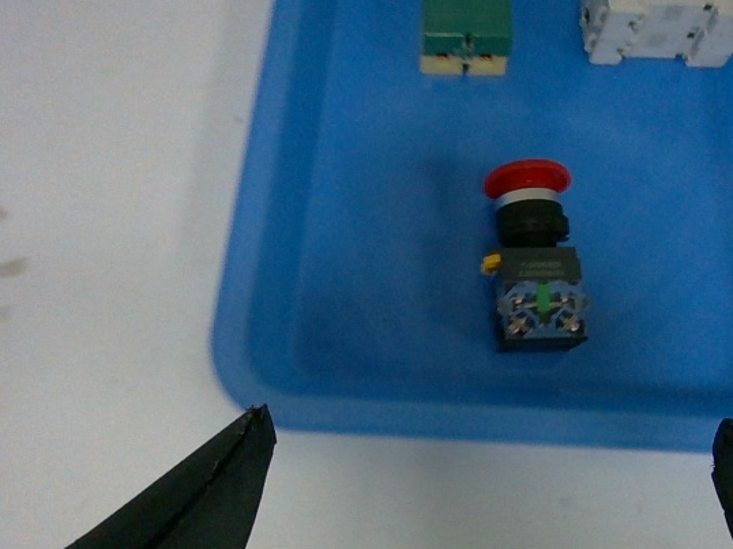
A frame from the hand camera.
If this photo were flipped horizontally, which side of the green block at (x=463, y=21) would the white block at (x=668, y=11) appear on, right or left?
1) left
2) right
1

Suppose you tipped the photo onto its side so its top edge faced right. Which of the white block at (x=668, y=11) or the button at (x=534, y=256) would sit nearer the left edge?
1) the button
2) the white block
1

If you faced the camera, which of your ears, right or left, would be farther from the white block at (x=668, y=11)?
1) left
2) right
2

